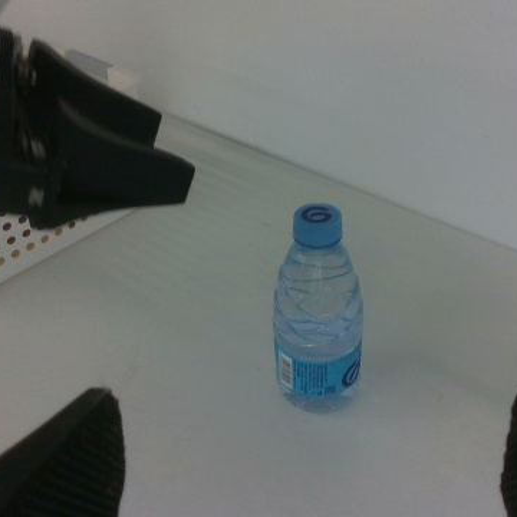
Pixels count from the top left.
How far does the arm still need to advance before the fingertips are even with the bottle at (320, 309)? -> Approximately 29.8 centimetres
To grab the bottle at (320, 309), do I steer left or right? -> Right
